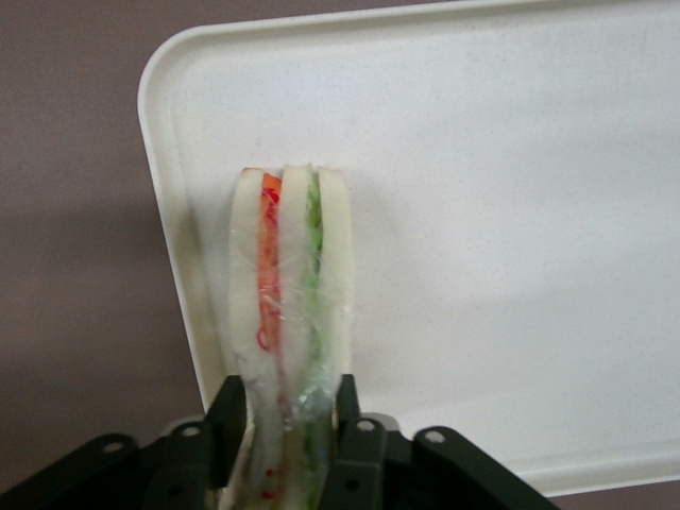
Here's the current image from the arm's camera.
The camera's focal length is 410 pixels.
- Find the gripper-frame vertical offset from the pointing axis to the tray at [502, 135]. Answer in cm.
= 10.6 up
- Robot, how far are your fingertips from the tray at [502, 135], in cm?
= 15.0
